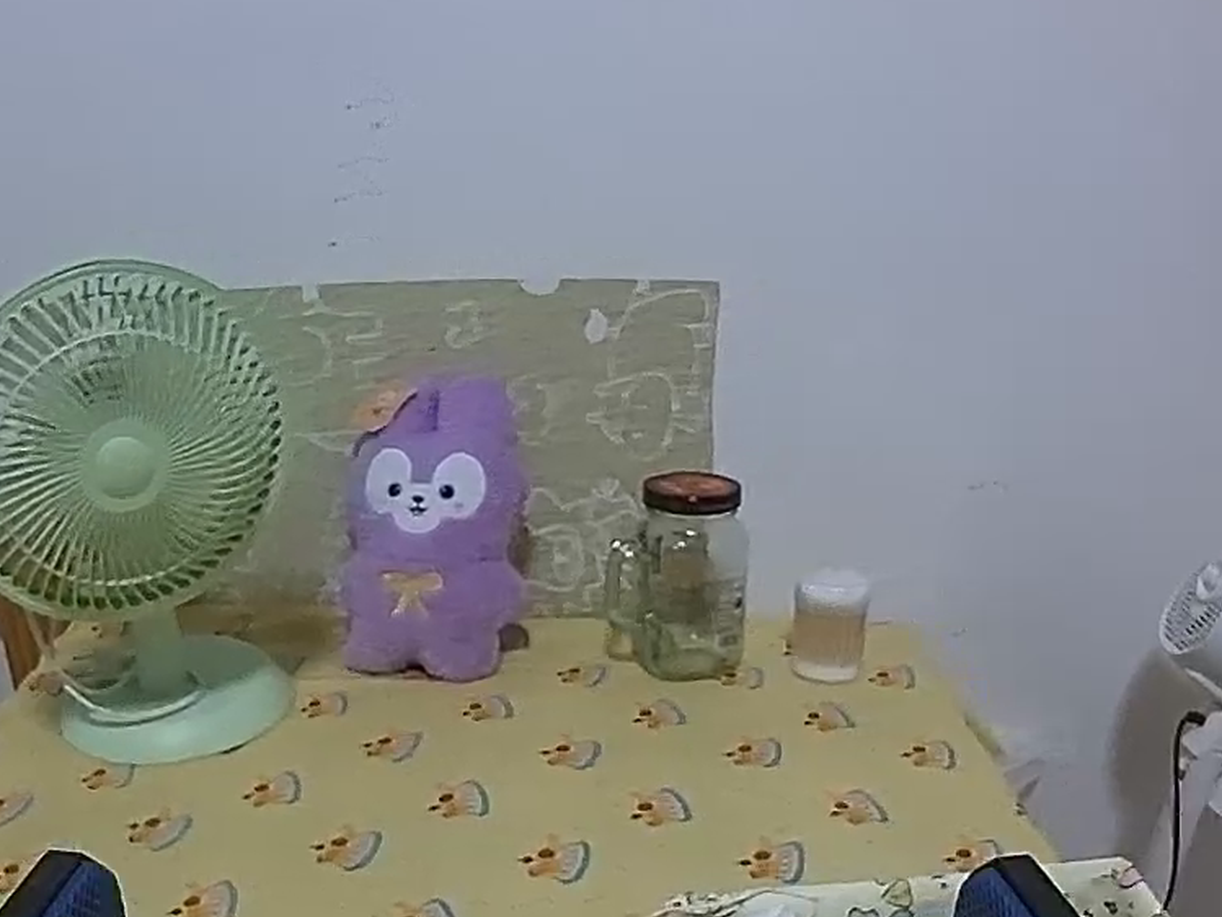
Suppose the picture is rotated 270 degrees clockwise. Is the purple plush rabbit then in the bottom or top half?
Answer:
bottom
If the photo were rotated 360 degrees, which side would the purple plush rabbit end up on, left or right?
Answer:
left
